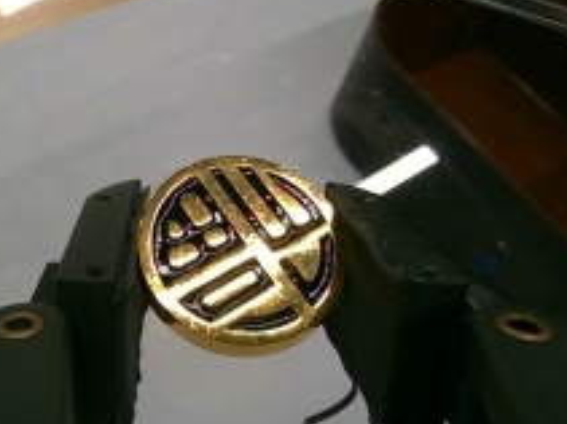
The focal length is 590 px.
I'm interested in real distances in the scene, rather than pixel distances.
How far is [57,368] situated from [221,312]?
3.1 centimetres

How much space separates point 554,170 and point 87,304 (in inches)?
12.18

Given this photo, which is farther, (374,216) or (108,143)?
(108,143)

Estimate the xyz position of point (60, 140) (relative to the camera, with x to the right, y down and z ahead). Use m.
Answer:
(-0.107, -0.034, 0.266)

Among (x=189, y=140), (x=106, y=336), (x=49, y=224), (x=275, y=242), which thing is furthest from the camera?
(x=189, y=140)

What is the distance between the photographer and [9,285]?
0.736 feet

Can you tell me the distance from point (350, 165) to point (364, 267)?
21.8 centimetres

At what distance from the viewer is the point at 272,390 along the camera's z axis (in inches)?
9.11

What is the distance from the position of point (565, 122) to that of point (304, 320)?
311 mm

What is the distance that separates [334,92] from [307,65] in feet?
0.07

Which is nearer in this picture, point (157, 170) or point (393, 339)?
point (393, 339)

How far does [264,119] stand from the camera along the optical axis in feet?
1.00

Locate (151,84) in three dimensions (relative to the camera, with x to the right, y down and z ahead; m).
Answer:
(-0.069, -0.067, 0.299)

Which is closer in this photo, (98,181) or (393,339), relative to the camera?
(393,339)

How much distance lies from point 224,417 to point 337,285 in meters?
0.15

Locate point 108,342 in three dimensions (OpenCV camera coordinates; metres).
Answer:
(-0.022, 0.017, 0.073)

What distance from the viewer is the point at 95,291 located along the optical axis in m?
0.07

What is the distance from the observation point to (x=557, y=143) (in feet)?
1.12

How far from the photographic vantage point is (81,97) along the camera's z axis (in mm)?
282

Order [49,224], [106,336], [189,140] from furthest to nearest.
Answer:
[189,140]
[49,224]
[106,336]

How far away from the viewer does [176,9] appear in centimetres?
33.3

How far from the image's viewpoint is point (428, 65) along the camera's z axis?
350 millimetres

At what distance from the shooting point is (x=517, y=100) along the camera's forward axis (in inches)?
13.91
